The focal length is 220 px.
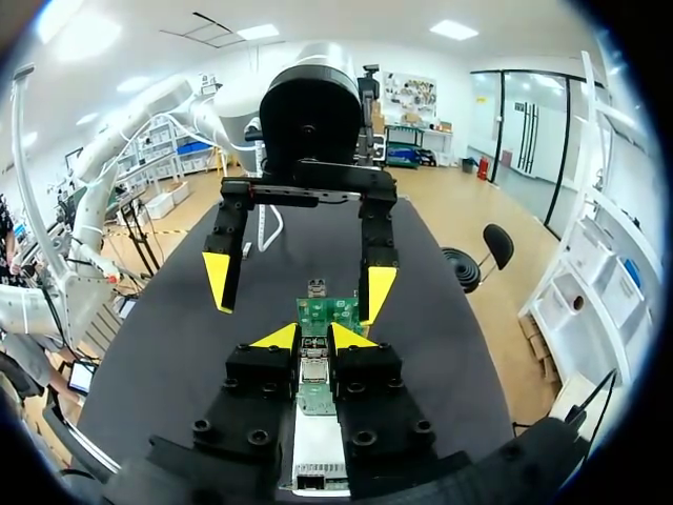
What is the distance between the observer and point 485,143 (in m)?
3.105

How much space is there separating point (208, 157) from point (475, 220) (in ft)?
14.774

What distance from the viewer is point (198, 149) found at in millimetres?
3528

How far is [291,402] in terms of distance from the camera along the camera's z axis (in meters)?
0.063

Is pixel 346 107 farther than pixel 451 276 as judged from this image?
No

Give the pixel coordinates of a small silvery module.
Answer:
[311,369]

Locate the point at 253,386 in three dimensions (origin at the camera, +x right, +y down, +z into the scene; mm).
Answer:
(-25, 51, 66)

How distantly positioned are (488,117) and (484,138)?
46.1 cm

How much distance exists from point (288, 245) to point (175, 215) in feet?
9.133

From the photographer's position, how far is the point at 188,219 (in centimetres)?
234.6

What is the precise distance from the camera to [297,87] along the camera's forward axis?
0.105m

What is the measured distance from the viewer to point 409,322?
1.058 feet

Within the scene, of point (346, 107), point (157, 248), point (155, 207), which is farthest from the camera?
point (155, 207)

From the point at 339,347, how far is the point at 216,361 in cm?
27.9

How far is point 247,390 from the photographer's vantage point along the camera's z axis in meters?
0.063

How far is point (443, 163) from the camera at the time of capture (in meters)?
3.672

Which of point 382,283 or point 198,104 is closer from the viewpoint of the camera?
point 382,283

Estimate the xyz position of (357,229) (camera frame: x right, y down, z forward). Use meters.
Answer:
(0.087, -0.038, 0.551)
